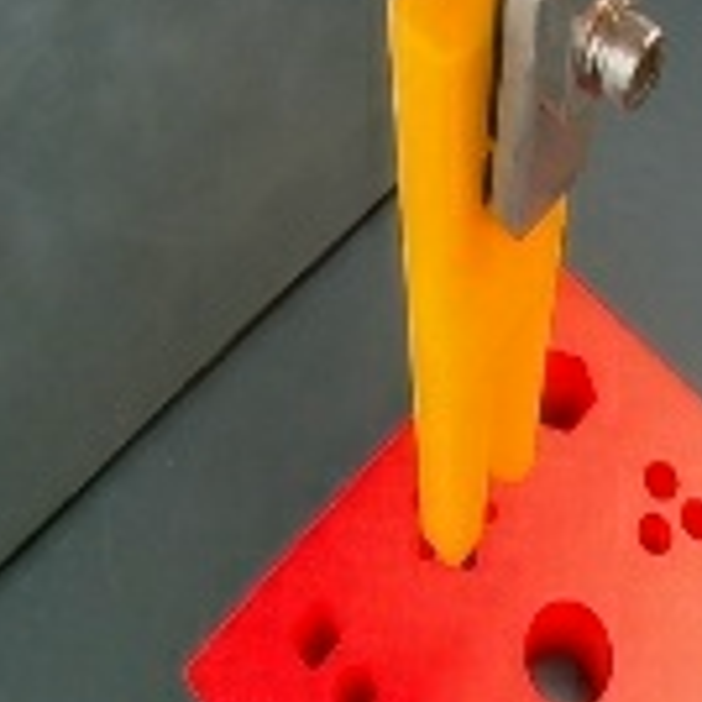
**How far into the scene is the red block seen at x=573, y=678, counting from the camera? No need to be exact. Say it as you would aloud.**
three hundred sixty-four millimetres

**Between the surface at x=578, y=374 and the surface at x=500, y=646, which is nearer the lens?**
the surface at x=500, y=646

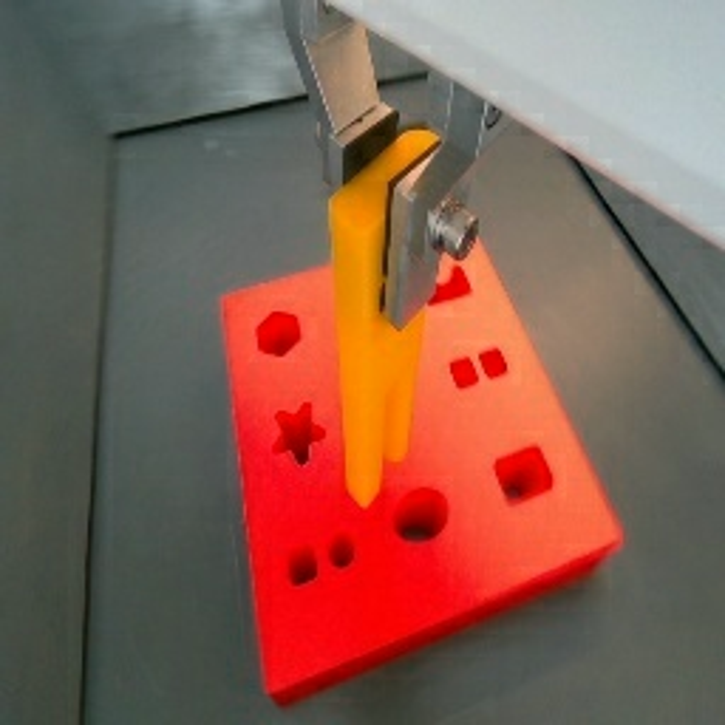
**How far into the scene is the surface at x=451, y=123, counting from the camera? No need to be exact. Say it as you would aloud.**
ninety-nine millimetres

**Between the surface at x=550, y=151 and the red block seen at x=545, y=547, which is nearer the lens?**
the red block seen at x=545, y=547

